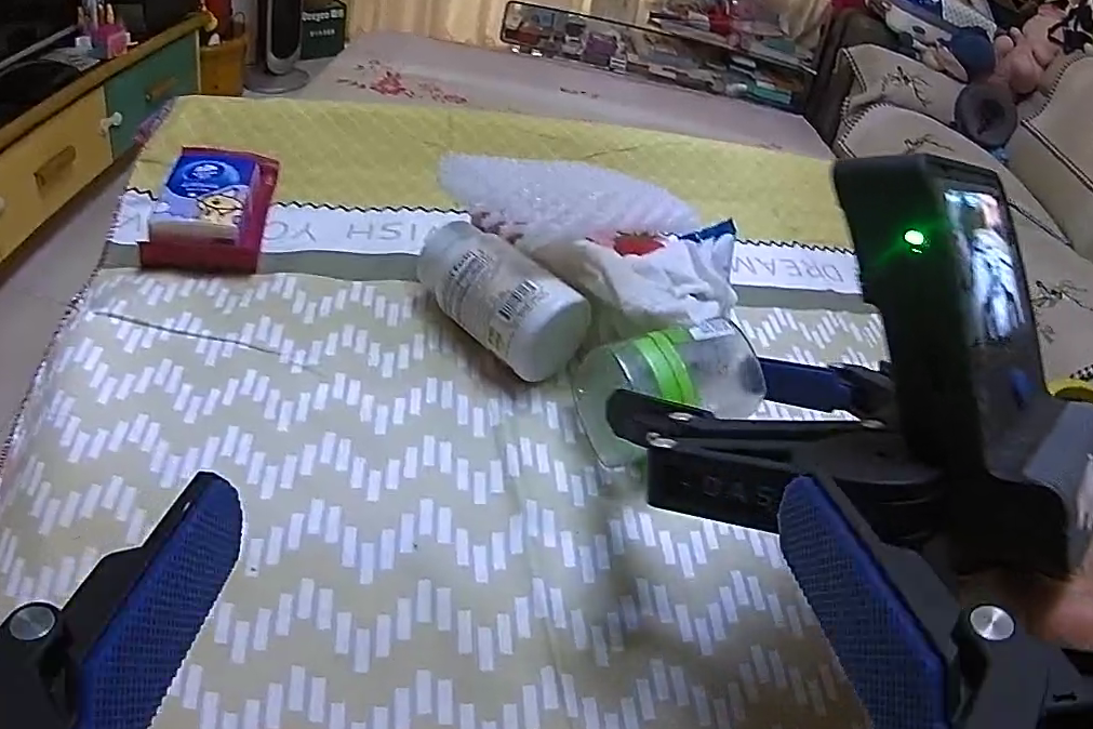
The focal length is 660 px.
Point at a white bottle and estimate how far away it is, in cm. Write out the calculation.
Pixel: (529, 316)
Edge pixels: (469, 335), (530, 259)
Size in the image = sqrt((530 - 469)^2 + (335 - 259)^2) = 97 px
Actual size ≈ 4.5 cm
Depth = focal length * actual size / size in the image = 660 * 4.5 / 97 = 30.6 cm
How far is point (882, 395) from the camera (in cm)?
22.6
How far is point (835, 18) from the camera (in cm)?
228.7
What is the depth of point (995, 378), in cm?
13.3
